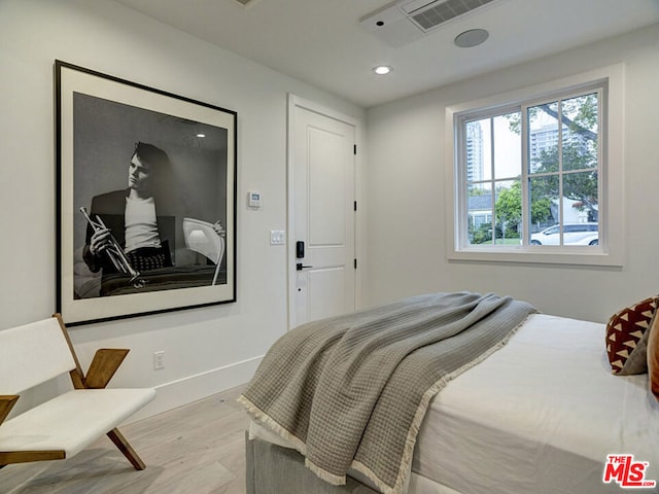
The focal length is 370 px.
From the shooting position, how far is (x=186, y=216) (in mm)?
2578

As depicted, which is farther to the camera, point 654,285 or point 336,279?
point 336,279

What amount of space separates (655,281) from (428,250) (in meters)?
1.66

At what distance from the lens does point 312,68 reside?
10.2 feet

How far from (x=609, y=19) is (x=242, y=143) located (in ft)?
8.74

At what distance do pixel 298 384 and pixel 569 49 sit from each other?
10.3ft

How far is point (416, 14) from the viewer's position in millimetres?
2311

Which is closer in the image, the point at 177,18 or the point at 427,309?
the point at 427,309

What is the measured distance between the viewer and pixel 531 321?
211cm

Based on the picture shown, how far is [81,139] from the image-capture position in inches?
82.3

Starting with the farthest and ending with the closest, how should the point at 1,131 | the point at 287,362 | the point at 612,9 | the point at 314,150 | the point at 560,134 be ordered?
the point at 314,150, the point at 560,134, the point at 612,9, the point at 1,131, the point at 287,362

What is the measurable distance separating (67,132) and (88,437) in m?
1.59

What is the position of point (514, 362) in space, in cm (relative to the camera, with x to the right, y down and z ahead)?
(72, 45, 143)

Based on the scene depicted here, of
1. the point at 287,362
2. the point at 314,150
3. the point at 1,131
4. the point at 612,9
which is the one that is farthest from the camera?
the point at 314,150

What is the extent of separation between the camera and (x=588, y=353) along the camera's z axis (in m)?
1.53

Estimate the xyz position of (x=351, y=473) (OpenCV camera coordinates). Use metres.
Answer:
(0.08, 0.79, 1.28)

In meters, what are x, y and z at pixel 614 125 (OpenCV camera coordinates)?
(2.04, -0.88, 2.64)

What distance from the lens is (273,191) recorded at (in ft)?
10.4

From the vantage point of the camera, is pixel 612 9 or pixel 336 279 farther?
pixel 336 279

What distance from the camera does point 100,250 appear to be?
7.10 ft

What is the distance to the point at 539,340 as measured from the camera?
1732 mm

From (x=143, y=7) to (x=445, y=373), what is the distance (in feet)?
8.78

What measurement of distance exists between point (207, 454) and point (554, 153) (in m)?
3.27
